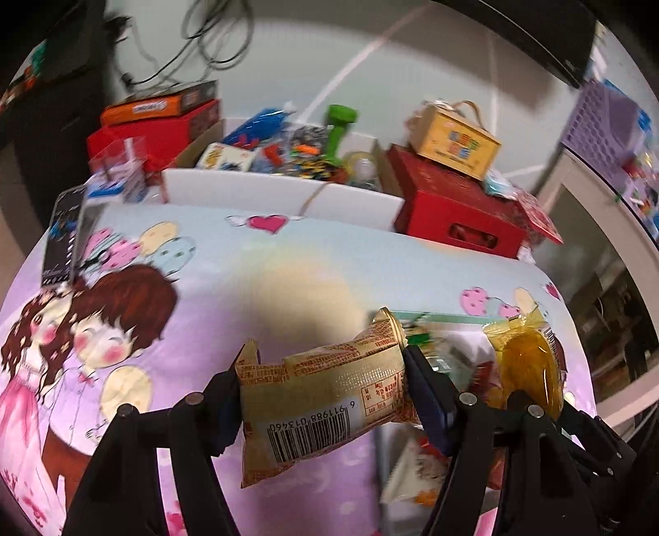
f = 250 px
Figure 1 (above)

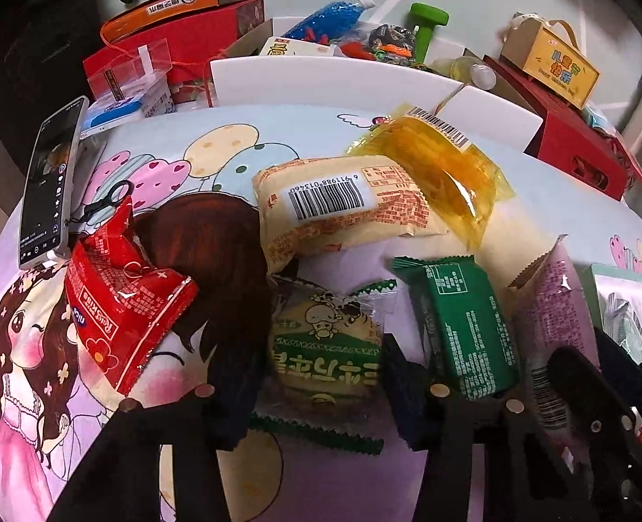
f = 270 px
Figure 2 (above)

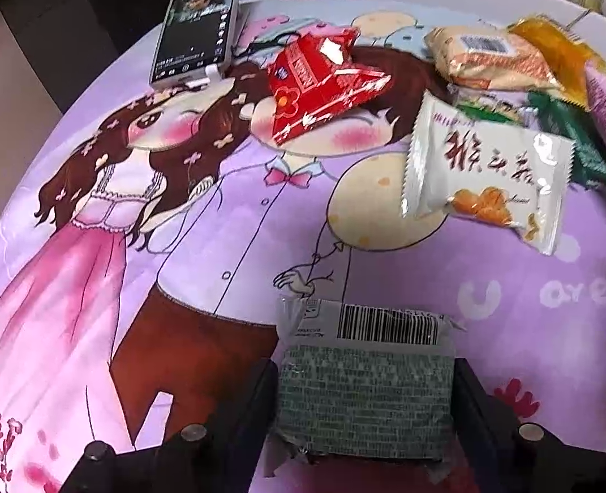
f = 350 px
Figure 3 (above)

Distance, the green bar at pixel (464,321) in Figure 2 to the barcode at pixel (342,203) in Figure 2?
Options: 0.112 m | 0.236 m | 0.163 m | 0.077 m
0.077 m
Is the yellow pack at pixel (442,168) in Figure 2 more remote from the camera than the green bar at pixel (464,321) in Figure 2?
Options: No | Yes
Yes
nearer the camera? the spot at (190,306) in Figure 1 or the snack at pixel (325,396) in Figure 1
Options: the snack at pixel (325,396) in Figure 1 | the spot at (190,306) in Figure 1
the snack at pixel (325,396) in Figure 1
